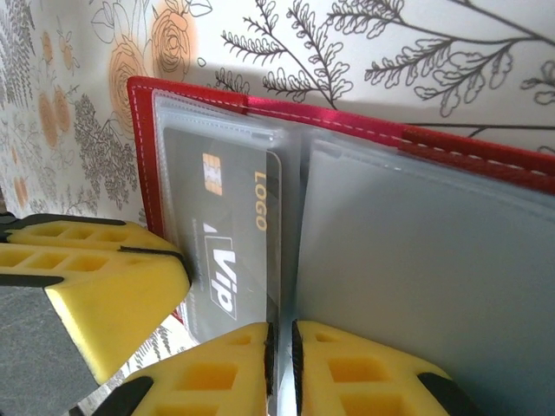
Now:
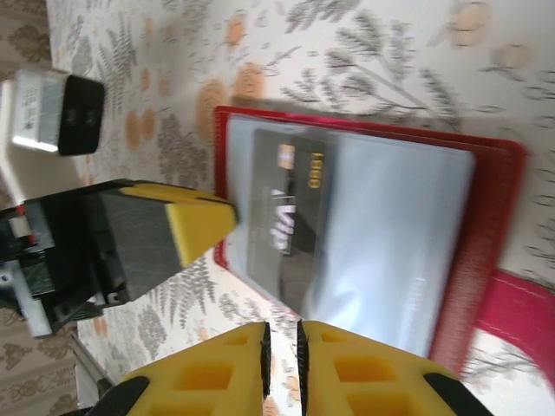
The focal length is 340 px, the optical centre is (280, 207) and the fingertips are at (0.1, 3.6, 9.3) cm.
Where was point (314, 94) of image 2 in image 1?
[272, 38]
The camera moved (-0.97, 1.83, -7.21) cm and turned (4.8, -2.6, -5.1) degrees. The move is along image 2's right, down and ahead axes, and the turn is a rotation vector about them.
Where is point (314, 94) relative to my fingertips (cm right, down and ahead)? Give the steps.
In image 1: (272, 38)
Lens distortion: small
With the camera's turn undone = (272, 38) rotated by (-4.8, 2.6, 5.1) degrees = (301, 73)
Disparity in y = 73 - 94 = -21 px
Pixels from centre = 73 - 207 = -134 px
Depth = (focal length * move down - pixels from centre * move ahead) / disparity = (340 * 1.83 - (-134) * (-7.21)) / (-21) = (622.2 - 966.14) / (-21) = -343.94 / (-21) = 16.4 cm
Right of the camera = (x - centre x) * depth / focal length = (314 - 280) * 16.4 / 340 = 1.6 cm
Down from the camera = (y - centre y) * depth / focal length = (94 - 207) * 16.4 / 340 = -5.5 cm
From the fingertips = (right, down, depth) - fingertips = (1.6, -5.5, 16.4) - (0.1, 3.6, 9.3) = (1.5, -9.1, 7.1) cm
Between the fingers? no
